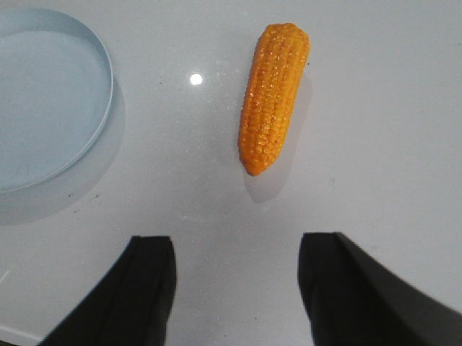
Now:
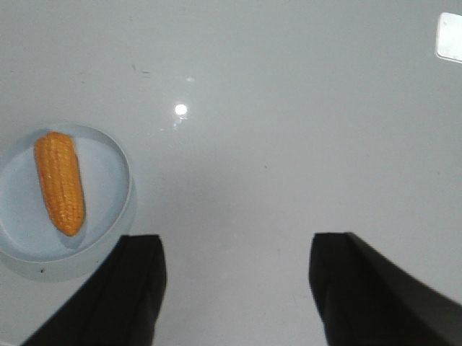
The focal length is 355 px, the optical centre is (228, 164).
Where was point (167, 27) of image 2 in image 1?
out of view
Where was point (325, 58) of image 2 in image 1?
out of view
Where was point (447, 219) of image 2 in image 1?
out of view
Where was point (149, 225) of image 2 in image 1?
[141, 143]
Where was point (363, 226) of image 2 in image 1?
[457, 139]
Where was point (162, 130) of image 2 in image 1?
[158, 17]
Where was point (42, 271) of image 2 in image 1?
out of view
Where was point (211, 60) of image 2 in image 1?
out of view
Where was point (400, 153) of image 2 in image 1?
out of view
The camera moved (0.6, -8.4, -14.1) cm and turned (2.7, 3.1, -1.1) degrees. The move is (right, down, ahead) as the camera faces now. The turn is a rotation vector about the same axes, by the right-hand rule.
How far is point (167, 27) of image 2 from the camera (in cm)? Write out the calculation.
In image 1: out of view, so can't triangulate
Depth ≈ 57.3 cm
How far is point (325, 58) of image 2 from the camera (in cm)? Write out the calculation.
In image 1: out of view, so can't triangulate
Depth ≈ 56.0 cm
